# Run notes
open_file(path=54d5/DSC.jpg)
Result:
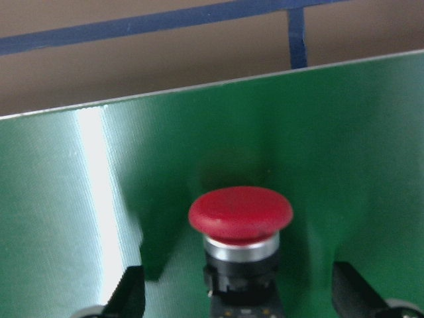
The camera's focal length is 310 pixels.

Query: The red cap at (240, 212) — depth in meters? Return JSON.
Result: {"result_m": 0.116}
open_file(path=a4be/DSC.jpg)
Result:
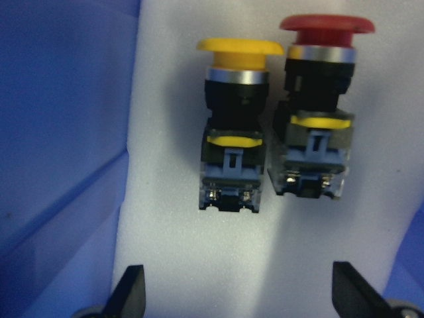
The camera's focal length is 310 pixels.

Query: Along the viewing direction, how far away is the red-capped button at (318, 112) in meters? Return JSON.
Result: {"result_m": 0.140}
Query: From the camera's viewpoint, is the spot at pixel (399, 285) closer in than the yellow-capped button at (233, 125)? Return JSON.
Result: {"result": false}
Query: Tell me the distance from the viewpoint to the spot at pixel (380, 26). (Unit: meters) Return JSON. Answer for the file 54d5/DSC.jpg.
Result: {"result_m": 0.181}
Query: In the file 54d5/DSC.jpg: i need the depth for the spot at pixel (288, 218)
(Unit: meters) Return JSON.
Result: {"result_m": 0.120}
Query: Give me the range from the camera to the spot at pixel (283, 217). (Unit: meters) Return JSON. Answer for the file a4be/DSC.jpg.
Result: {"result_m": 0.201}
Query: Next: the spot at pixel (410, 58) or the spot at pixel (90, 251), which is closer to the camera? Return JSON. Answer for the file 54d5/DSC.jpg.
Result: {"result": "spot at pixel (410, 58)"}
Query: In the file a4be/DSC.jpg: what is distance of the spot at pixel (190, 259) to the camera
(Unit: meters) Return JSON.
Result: {"result_m": 0.215}
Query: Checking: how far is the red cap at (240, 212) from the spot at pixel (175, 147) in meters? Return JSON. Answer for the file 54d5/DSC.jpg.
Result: {"result_m": 0.038}
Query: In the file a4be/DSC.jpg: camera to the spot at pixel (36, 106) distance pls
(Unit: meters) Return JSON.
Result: {"result_m": 0.093}
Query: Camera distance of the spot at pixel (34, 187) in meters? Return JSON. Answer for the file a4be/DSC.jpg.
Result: {"result_m": 0.100}
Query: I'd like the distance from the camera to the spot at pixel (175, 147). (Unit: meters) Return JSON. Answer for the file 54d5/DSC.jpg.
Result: {"result_m": 0.128}
